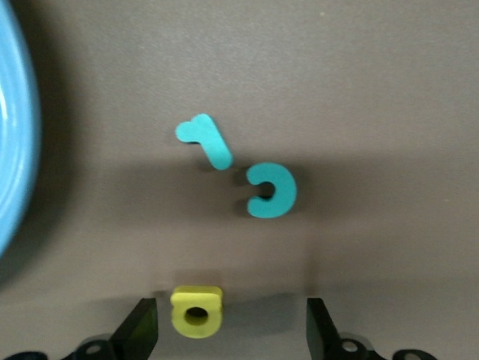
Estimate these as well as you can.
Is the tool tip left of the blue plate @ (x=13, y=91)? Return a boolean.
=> False
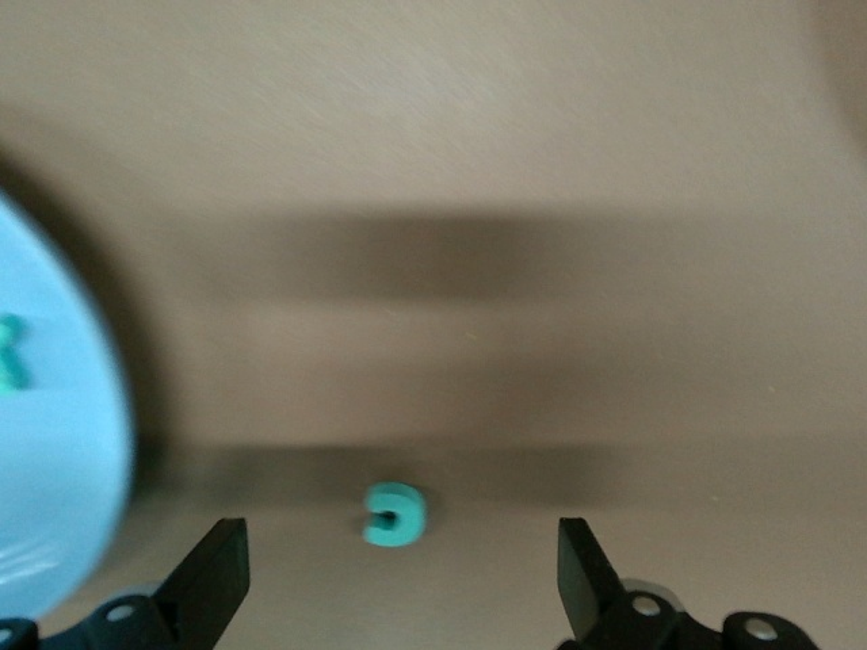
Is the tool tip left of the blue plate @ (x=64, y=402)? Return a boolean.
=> False
